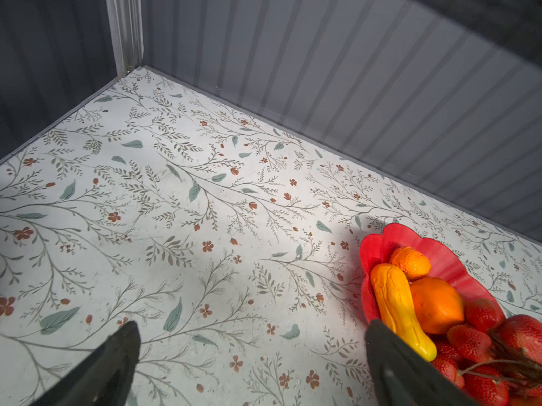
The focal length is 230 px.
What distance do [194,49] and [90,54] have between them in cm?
20.3

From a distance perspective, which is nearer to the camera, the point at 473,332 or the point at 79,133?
the point at 473,332

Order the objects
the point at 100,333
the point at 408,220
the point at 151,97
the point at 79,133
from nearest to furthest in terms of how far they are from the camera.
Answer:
the point at 100,333
the point at 79,133
the point at 151,97
the point at 408,220

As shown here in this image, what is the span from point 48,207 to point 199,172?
0.663 feet

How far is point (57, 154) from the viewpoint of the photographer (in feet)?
0.989

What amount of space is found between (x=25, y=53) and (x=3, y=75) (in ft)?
0.144

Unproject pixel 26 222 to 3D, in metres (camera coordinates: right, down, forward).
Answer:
(-0.288, 0.021, 0.243)

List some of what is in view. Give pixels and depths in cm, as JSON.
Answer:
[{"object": "larger orange fruit", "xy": [435, 303], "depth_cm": 32.7}, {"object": "yellow oblong fruit", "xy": [398, 308], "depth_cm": 32.7}]

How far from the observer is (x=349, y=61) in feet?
1.535

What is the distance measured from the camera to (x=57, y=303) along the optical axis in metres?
0.216

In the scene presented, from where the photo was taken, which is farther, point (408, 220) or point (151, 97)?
point (408, 220)

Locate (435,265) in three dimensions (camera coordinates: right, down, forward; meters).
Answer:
(0.280, 0.101, 0.419)

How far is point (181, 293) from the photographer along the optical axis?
266 millimetres

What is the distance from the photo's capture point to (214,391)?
22.8 centimetres

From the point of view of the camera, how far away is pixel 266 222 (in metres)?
0.372

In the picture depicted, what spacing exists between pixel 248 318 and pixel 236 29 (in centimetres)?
49.6

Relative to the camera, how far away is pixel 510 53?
0.426 meters

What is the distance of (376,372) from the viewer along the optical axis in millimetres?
90
